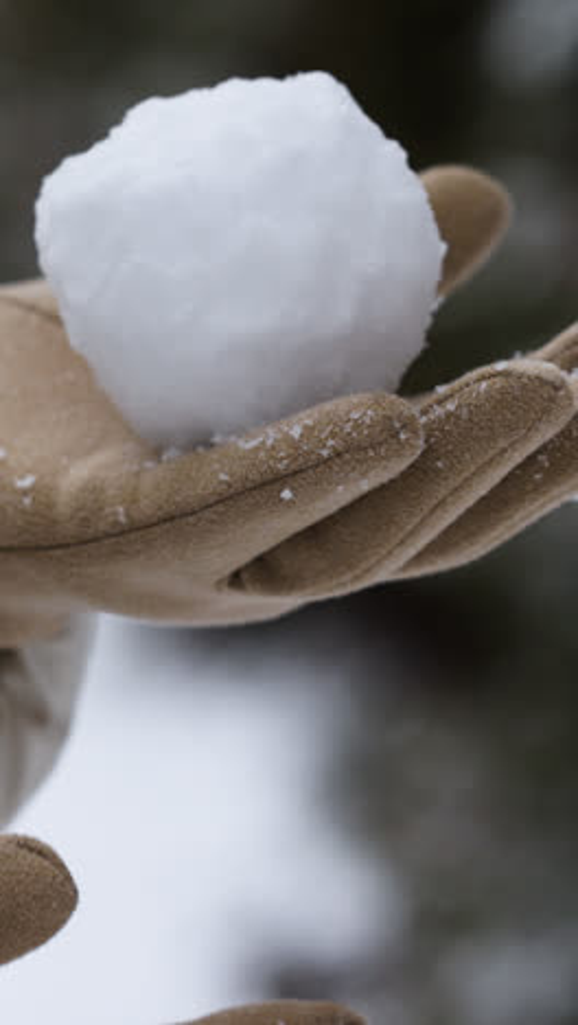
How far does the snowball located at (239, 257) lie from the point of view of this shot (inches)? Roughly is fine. 16 inches
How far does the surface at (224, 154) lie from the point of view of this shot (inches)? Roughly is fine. 16 inches
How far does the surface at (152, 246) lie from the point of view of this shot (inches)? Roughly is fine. 16 inches
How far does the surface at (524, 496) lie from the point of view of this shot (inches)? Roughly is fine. 16 inches
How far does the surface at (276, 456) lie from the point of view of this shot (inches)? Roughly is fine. 16 inches
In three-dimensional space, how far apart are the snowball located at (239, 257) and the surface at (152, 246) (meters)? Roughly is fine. 0.02 meters
